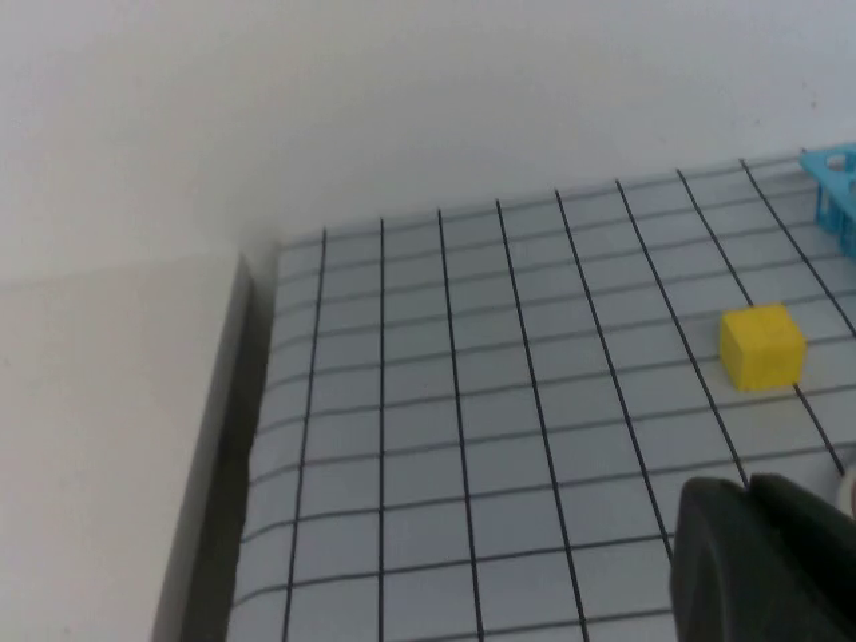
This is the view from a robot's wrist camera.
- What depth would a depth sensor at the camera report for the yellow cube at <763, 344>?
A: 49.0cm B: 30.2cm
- A
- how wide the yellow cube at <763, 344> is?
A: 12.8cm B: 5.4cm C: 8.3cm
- B
